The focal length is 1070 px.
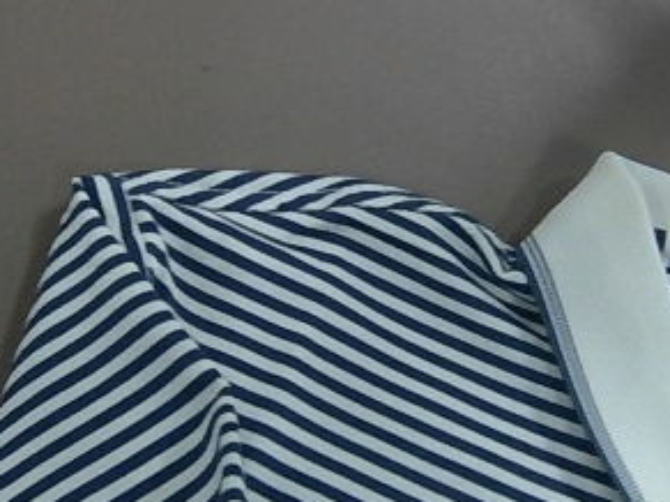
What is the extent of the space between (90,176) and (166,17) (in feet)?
0.18

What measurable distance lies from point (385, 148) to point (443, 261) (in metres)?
0.04

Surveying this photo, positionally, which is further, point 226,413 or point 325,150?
point 325,150

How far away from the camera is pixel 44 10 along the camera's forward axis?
0.28 meters

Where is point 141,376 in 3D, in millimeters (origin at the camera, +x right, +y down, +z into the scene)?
(-45, 29, 245)

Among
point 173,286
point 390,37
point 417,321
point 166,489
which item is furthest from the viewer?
point 390,37

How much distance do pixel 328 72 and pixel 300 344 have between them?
0.08m

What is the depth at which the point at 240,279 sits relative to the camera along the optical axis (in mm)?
271

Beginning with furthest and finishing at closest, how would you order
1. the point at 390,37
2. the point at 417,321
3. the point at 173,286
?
the point at 390,37
the point at 417,321
the point at 173,286

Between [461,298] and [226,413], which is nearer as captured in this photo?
[226,413]

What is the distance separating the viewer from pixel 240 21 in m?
0.30

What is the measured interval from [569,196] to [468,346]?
53mm

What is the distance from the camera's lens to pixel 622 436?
0.28 meters

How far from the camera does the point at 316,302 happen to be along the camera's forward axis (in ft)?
0.90

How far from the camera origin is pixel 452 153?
307 mm

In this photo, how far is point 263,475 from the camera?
25.6 centimetres

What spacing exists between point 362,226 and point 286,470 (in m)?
0.07

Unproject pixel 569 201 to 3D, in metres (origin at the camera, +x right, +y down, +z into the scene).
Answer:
(0.065, -0.014, 0.300)

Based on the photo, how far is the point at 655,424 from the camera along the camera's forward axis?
288 millimetres

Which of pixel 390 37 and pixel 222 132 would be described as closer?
pixel 222 132

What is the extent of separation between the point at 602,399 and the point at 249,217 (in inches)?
4.08

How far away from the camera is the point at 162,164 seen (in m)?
0.28

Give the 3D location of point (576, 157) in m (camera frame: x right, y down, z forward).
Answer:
(0.071, -0.028, 0.319)
